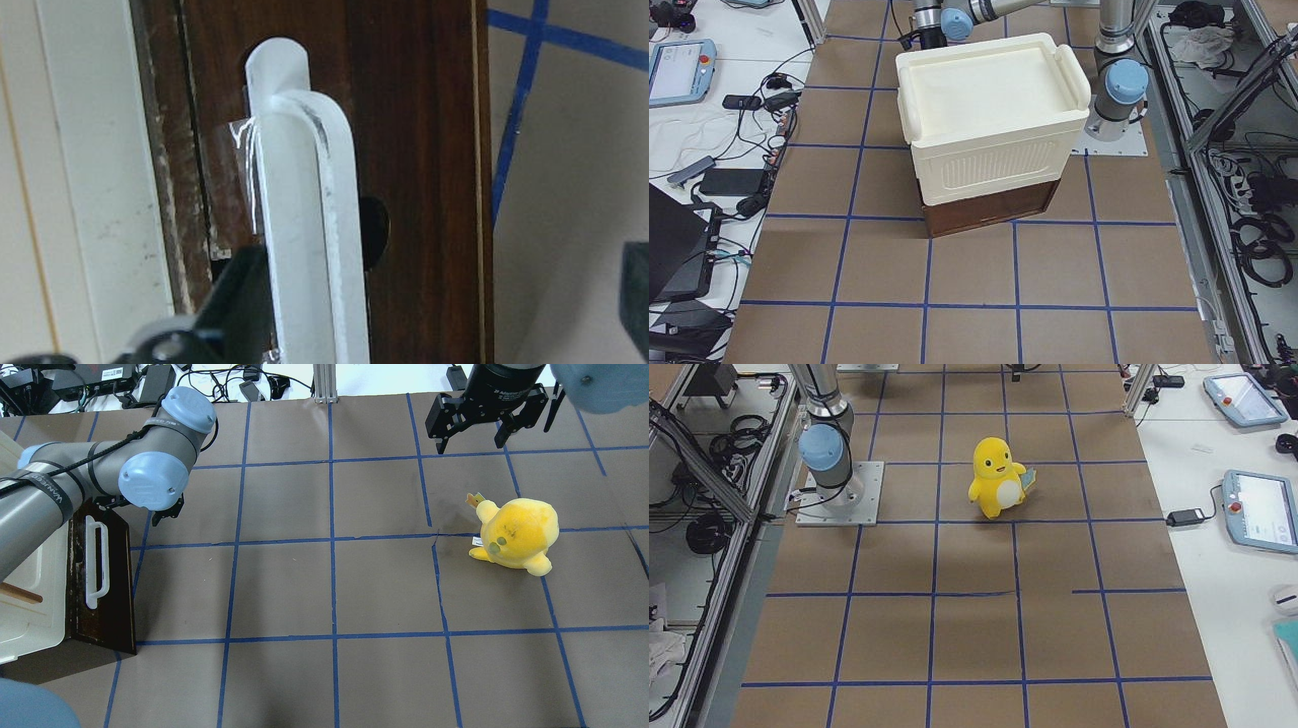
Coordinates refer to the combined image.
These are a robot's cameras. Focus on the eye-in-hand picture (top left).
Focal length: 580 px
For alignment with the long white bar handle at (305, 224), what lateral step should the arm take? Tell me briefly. It comes to 0.053 metres to the left.
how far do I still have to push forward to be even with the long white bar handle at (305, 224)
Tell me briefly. Close to 0.082 metres.
